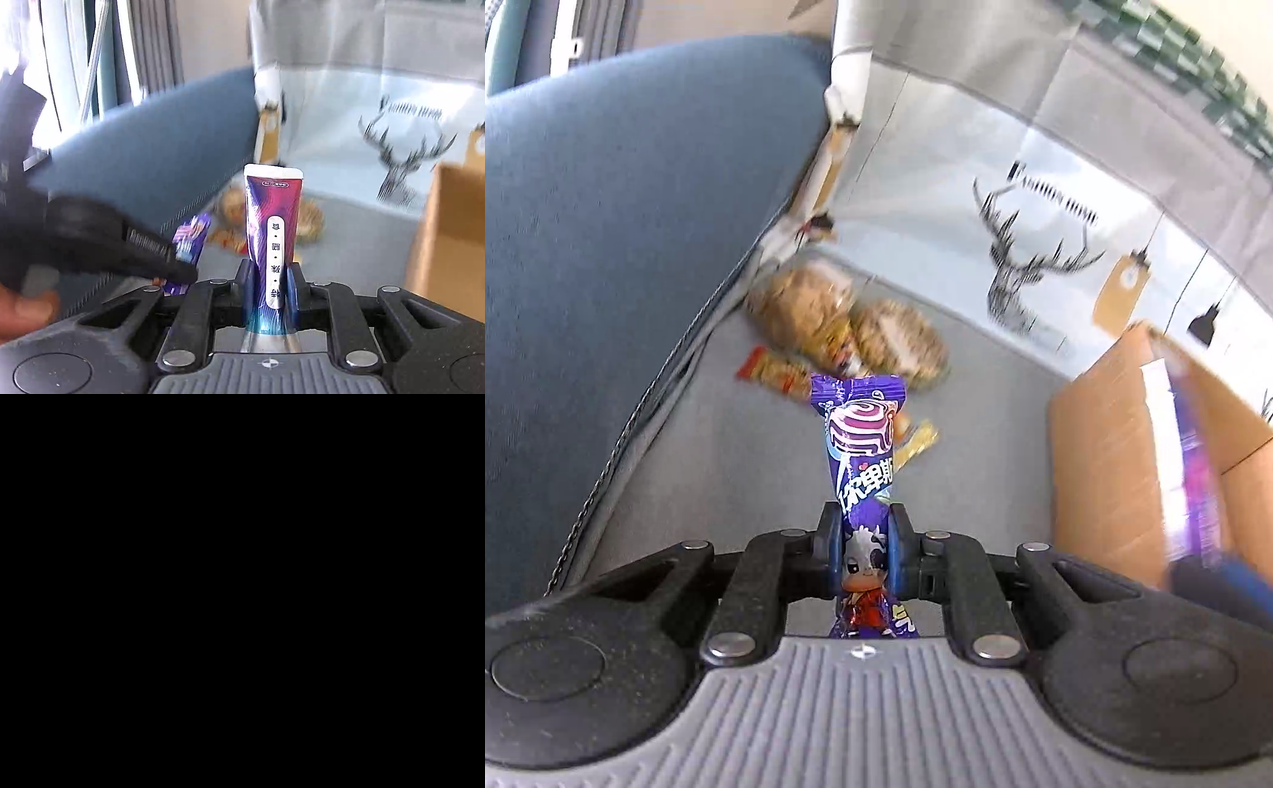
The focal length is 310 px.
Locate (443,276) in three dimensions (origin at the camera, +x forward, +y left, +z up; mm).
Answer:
(288, -224, -91)

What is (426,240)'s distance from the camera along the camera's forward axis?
21.4 cm

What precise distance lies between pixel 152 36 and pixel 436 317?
3.300 feet

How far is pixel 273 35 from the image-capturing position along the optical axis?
0.56 m

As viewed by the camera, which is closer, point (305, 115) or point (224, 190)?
point (224, 190)

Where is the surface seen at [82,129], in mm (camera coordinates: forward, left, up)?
(361, 211, 87)

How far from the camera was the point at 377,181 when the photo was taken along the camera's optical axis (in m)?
0.52

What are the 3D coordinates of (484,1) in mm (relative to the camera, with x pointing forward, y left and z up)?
(352, -437, 368)

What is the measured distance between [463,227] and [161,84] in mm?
922

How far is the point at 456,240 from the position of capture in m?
0.33

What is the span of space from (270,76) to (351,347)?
56.2cm

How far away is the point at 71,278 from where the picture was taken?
0.28 meters

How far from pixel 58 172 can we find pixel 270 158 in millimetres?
391

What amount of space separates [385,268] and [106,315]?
0.35m

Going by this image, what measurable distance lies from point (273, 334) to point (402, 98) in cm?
53.8

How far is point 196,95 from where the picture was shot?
0.49 meters

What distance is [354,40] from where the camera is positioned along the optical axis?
1.699 feet

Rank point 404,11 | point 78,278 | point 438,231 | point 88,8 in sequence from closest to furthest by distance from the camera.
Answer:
point 78,278
point 438,231
point 404,11
point 88,8

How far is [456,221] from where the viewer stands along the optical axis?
0.33m

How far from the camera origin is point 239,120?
1.688ft

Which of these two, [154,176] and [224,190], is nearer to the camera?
[154,176]

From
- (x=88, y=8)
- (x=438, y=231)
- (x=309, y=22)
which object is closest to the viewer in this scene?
(x=438, y=231)

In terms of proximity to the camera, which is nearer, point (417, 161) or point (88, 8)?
point (417, 161)
